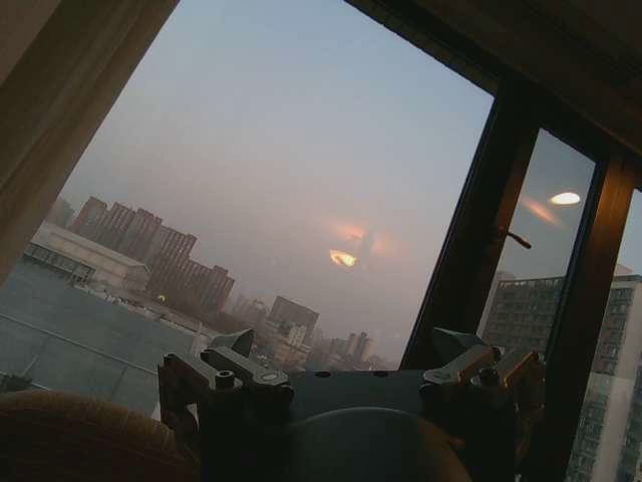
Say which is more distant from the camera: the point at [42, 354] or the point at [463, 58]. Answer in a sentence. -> The point at [463, 58] is farther.
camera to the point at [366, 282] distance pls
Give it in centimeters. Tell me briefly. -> Somewhere near 128 cm.
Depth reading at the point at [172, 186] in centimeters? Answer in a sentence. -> I'd say 116 cm.
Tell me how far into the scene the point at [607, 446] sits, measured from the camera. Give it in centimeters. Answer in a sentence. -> Its depth is about 148 cm.
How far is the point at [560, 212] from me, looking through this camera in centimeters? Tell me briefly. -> Around 153 cm.
